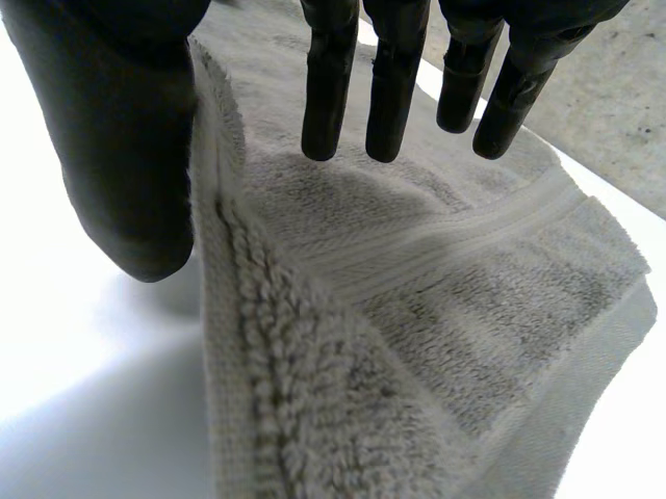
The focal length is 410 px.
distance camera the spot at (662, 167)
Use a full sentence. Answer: The z-distance from the camera to the spot at (662, 167) is 21.1 inches.
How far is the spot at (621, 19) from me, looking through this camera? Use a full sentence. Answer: In this image, the depth of the spot at (621, 19) is roughly 21.0 inches.
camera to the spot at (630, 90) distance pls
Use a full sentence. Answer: From the viewpoint of this photo, the spot at (630, 90) is 21.4 inches away.
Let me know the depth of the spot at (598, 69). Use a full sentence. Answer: The z-distance from the camera to the spot at (598, 69) is 22.1 inches.
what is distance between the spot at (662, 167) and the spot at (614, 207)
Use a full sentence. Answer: The vector from the spot at (662, 167) to the spot at (614, 207) has a length of 4.0 inches.
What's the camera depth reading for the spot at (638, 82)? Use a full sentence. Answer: The spot at (638, 82) lies at roughly 21.1 inches from the camera.
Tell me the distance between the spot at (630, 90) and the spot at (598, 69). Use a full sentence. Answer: In the real scene, the spot at (630, 90) and the spot at (598, 69) are separated by 2.0 inches, point to point.
